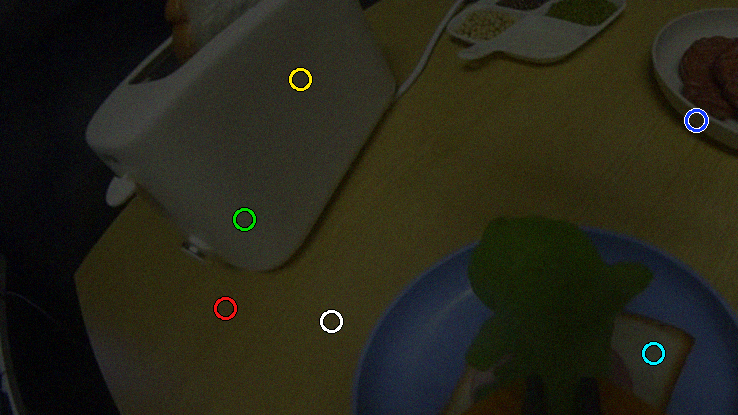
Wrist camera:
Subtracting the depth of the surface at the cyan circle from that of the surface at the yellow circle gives 13.2 cm.
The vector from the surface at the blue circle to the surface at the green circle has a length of 31.7 cm.
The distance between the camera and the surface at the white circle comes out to 29.8 cm.
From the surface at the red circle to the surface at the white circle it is 11.0 cm.
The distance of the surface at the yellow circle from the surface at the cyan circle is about 28.5 cm.
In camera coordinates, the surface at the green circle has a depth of 29.8 cm.
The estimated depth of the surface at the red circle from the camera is 35.3 cm.
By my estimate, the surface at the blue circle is 24.1 cm from the camera.
